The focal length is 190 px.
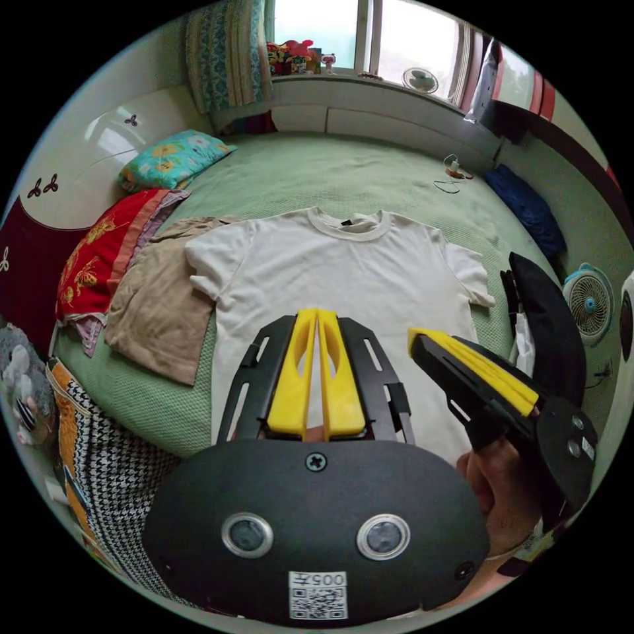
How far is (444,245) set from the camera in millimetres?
416

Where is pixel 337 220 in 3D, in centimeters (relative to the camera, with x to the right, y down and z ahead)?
(4.3, -25.0, 42.7)

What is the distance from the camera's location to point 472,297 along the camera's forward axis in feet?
1.10

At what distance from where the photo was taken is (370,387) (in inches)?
2.93

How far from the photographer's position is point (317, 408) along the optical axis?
0.28 metres

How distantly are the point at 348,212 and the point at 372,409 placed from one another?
1.690ft

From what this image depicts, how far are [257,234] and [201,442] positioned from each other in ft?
1.49

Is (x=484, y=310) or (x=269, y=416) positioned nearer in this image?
(x=269, y=416)

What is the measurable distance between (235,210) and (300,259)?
1.015ft

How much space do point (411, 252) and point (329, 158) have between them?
669 mm

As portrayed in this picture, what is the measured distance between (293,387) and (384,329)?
0.28 meters

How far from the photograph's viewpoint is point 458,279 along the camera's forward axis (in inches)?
14.39

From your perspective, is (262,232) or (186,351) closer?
(186,351)

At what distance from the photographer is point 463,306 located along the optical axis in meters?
0.33

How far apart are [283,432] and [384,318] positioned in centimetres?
30.5

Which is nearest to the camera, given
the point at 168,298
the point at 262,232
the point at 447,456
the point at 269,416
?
the point at 269,416

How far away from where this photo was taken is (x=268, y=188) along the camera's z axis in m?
0.52

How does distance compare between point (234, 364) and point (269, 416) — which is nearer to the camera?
point (269, 416)

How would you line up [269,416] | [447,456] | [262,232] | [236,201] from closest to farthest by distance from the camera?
[269,416]
[447,456]
[262,232]
[236,201]

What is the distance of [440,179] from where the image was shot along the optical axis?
0.68 meters

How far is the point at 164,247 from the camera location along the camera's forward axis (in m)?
0.35

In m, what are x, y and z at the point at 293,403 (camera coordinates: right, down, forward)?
(-0.011, 0.033, 0.069)

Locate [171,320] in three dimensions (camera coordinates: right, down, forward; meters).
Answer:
(-0.291, 0.000, 0.292)
